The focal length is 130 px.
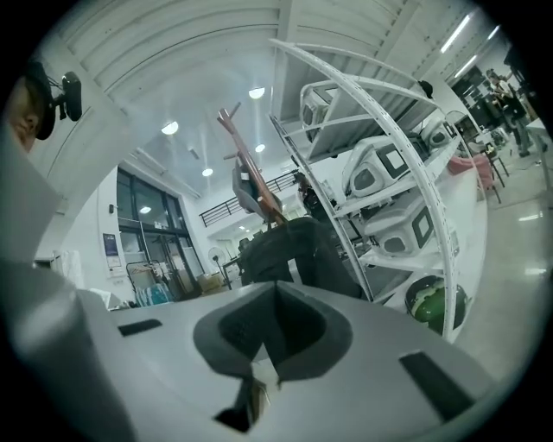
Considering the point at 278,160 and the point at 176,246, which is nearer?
the point at 176,246

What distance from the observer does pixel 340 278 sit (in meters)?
0.25

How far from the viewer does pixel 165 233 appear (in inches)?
138.93

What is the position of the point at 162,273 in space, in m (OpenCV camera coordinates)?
(-3.059, 1.467, 2.710)

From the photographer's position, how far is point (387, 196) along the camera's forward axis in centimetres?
39.1

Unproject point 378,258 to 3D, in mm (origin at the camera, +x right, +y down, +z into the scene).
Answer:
(582, 227, 618)

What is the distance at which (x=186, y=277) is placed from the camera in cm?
355.1

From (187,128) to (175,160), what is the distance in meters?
1.26

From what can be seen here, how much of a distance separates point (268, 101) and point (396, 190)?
15.460 ft

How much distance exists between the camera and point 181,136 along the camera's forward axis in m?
3.19

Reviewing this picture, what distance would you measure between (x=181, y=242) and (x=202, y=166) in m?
3.12

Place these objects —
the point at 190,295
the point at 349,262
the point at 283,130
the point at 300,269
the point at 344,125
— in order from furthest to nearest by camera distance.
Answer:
the point at 190,295, the point at 349,262, the point at 283,130, the point at 344,125, the point at 300,269

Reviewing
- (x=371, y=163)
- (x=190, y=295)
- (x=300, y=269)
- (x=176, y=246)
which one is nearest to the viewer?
(x=300, y=269)

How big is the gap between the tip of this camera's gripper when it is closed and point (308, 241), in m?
0.22

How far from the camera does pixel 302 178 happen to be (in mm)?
1926

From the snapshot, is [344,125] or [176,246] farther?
[176,246]

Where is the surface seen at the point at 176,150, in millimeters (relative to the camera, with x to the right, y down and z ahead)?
(-3353, -2309, 3464)

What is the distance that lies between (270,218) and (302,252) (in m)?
0.15

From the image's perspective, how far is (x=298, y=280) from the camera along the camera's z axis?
341 mm

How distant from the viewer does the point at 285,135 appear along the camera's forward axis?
2.779 ft

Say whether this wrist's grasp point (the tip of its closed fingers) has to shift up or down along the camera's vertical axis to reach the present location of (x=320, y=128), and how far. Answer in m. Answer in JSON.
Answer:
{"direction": "up", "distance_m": 0.500}

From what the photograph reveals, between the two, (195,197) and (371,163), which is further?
(195,197)

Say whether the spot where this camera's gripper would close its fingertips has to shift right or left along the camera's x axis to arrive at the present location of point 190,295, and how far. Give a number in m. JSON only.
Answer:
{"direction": "left", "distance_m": 2.645}

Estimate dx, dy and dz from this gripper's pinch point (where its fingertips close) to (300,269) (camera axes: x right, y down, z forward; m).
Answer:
(0.073, 0.087, 0.236)

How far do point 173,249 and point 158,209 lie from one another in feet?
5.04

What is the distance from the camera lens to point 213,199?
5.87 m

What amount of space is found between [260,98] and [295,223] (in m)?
4.71
